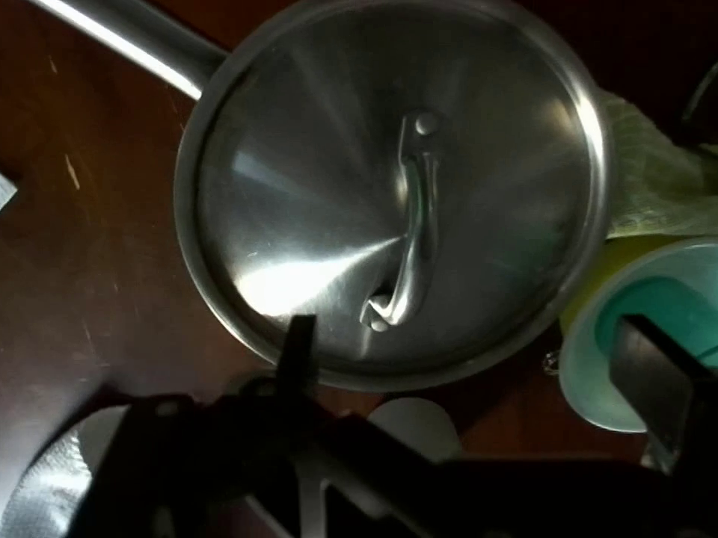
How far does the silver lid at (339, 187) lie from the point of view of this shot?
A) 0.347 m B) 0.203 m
B

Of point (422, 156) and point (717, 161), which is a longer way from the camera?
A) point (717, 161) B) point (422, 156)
A

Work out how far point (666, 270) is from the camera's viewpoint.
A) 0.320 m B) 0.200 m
A

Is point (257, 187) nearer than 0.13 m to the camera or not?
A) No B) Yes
A

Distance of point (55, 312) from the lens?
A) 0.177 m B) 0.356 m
B

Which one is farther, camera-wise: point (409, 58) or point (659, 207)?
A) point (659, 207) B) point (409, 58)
A

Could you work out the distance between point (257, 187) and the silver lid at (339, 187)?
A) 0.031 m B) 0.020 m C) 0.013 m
A

